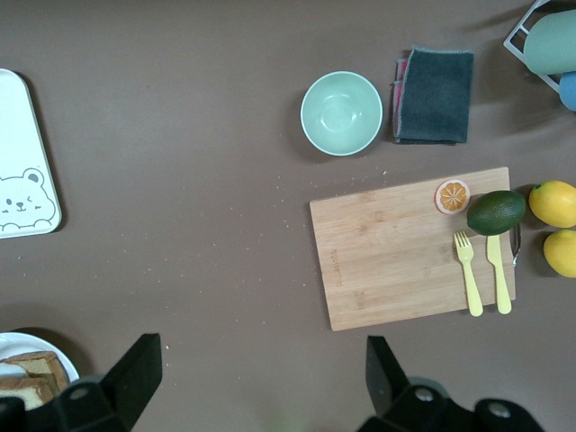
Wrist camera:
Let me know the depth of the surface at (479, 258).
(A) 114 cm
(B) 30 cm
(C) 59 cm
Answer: (C)
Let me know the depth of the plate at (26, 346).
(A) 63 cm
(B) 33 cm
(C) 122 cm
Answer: (A)
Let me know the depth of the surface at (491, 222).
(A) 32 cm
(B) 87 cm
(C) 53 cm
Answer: (C)
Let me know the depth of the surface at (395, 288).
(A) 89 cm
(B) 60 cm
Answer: (B)
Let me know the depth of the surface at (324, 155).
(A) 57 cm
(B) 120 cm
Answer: (A)
